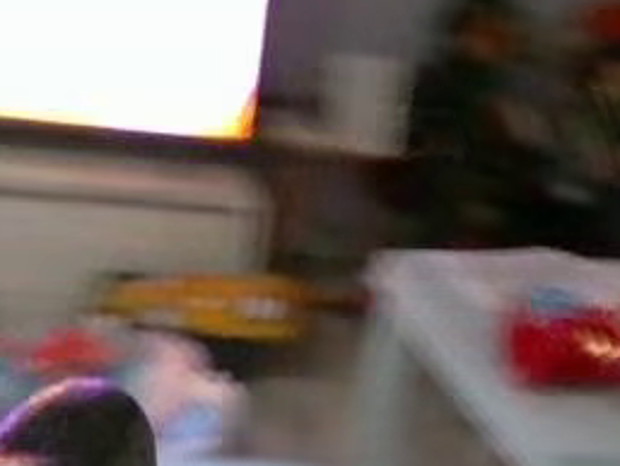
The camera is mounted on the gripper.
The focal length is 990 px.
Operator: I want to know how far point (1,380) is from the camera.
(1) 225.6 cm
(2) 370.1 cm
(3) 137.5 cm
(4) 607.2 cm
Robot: 3
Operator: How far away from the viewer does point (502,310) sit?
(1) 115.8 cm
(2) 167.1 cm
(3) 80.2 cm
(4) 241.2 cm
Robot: 1
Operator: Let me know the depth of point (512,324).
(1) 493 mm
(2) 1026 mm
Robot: 2
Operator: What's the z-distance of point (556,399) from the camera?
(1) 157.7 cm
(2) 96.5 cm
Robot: 2
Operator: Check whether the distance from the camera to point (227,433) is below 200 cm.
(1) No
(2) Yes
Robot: 2
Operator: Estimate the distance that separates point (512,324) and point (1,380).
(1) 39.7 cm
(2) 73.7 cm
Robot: 2
